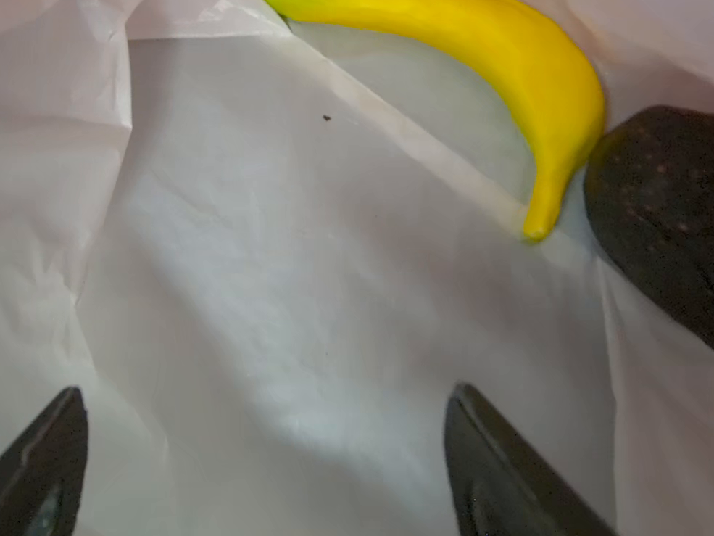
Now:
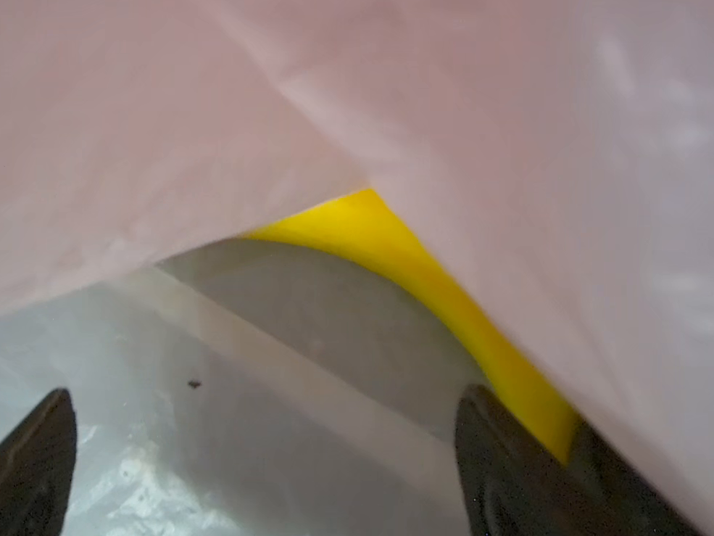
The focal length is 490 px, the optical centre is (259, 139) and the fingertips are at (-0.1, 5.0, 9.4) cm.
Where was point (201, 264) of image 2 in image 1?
[341, 48]
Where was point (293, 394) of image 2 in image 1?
[391, 134]
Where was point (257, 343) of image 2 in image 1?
[372, 100]
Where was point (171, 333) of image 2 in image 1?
[315, 85]
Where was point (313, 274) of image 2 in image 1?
[416, 67]
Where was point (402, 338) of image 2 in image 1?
[472, 114]
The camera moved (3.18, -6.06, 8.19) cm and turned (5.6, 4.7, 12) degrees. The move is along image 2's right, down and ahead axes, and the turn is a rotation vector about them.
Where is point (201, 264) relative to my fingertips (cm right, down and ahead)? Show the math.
Same point in image 1: (341, 48)
Lens distortion: small, but non-square pixels can throw off triangulation
Depth ≈ 15.7 cm
Right of the camera ≈ -1.8 cm
Down from the camera ≈ 3.8 cm
Offset = (right, down, depth) - fingertips = (-1.8, 3.8, 15.7) - (-0.1, 5.0, 9.4) = (-1.7, -1.2, 6.3) cm
Between the fingers? no
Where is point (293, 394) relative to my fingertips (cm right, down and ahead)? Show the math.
Same point in image 1: (391, 134)
Lens distortion: small
Without the rotation = (391, 134) rotated by (-5.6, -4.7, -12) degrees = (350, 159)
Shift in y = 159 - 394 = -235 px
Pixels from centre = 159 - 139 = 20 px
Depth = (focal length · move down - pixels from centre · move ahead) / shift = (490 · (-6.06) - 20 · 8.19) / (-235) = (-2969.4 - 163.8) / (-235) = -3133.2 / (-235) = 13.3 cm
Right of the camera ≈ 0.9 cm
Down from the camera ≈ 6.5 cm
Offset = (right, down, depth) - fingertips = (0.9, 6.5, 13.3) - (-0.1, 5.0, 9.4) = (1.0, 1.5, 3.9) cm
Between the fingers? no
